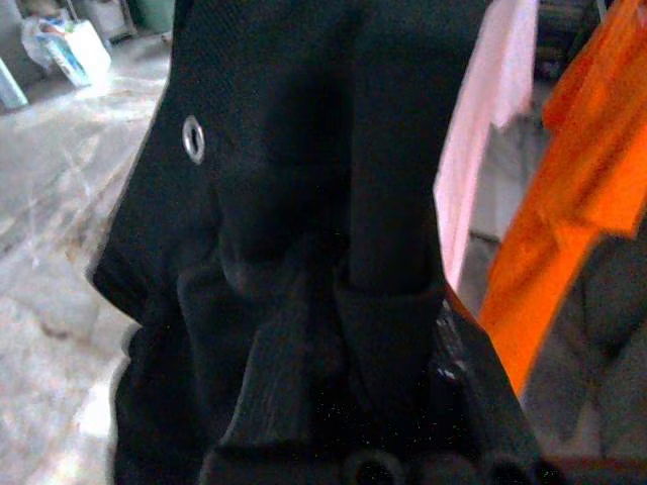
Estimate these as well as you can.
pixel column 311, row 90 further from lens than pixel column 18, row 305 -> No
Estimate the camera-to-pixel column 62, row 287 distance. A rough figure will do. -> 1.01 m
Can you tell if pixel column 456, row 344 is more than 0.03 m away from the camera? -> Yes
